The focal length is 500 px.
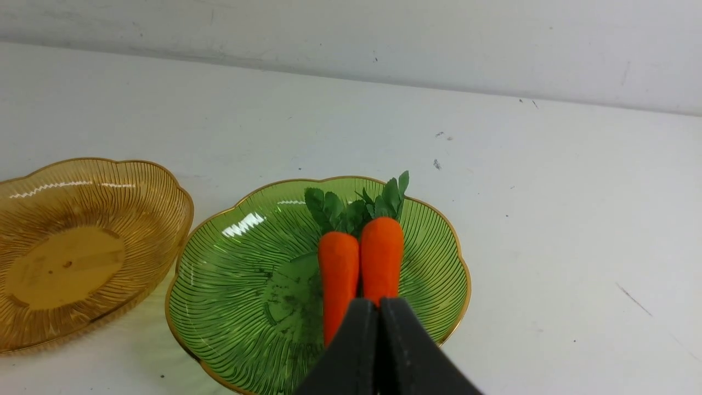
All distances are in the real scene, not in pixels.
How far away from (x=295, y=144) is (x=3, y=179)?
1.137 feet

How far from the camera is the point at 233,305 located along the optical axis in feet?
1.43

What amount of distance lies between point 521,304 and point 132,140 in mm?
516

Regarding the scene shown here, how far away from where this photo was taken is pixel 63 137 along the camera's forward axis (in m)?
0.66

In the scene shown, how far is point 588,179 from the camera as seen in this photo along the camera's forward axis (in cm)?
57.5

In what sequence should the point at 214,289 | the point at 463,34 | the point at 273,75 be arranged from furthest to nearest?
the point at 273,75 → the point at 463,34 → the point at 214,289

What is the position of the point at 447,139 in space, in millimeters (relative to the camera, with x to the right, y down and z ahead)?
(111, -87, 647)

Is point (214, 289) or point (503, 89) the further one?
point (503, 89)

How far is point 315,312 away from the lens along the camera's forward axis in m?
0.43

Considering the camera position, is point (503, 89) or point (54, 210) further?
point (503, 89)

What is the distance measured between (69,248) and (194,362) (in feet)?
0.64

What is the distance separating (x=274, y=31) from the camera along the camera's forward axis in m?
0.77

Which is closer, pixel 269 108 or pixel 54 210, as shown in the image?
pixel 54 210

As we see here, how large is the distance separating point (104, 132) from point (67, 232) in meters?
0.21

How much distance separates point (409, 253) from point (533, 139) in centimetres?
27.6

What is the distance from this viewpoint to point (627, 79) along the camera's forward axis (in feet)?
2.23

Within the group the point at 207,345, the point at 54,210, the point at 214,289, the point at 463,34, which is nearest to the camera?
the point at 207,345

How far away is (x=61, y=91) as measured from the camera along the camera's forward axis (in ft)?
2.50

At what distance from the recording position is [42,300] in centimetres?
43.9

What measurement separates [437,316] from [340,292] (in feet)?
0.27

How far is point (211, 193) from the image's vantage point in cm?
56.6

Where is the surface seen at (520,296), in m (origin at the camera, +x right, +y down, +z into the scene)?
(0.142, 0.081, 0.447)

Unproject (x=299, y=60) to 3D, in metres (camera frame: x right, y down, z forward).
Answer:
(-0.098, -0.232, 0.790)
